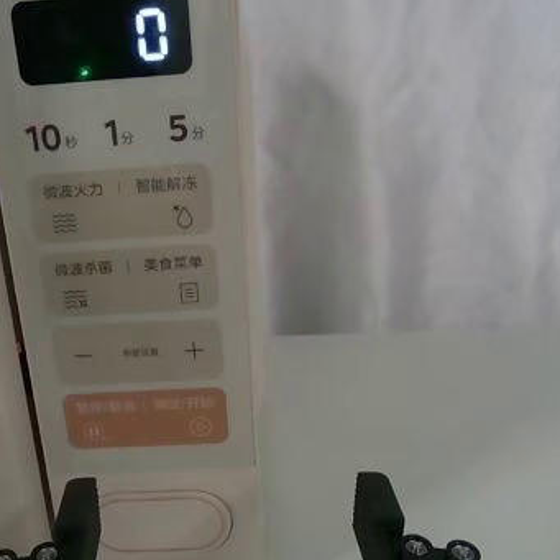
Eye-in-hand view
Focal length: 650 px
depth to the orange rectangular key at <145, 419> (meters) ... 0.235
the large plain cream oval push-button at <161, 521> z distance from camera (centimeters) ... 25.0
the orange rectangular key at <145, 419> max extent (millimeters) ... 59
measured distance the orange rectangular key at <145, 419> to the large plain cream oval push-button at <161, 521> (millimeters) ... 46
